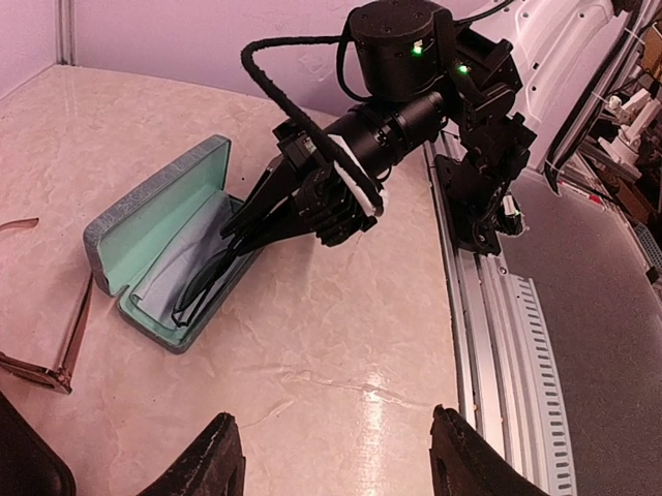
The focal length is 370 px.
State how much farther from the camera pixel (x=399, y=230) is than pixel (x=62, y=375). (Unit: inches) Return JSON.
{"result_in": 8.9}
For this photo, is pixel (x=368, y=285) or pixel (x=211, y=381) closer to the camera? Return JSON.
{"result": "pixel (x=211, y=381)"}
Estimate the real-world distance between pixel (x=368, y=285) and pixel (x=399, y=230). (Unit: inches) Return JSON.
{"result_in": 3.8}
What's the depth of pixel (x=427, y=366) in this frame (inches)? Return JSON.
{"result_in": 11.8}
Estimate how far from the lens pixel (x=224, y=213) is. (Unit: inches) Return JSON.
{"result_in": 13.0}
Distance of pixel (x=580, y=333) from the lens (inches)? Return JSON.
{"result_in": 14.8}
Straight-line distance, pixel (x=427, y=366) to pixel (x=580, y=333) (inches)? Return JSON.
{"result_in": 9.5}
